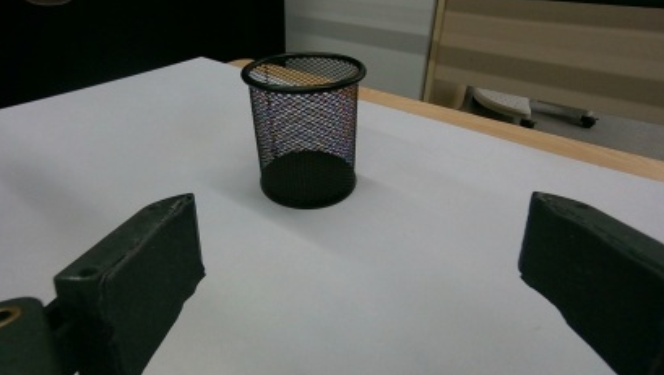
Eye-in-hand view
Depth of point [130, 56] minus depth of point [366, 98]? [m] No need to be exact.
Around 0.45 m.

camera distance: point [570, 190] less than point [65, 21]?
Yep.

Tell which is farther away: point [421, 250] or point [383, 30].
Point [383, 30].

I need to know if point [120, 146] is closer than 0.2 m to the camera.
Nope.

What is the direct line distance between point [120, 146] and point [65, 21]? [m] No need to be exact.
Around 0.72 m.

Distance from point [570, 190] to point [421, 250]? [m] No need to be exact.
Around 0.16 m.

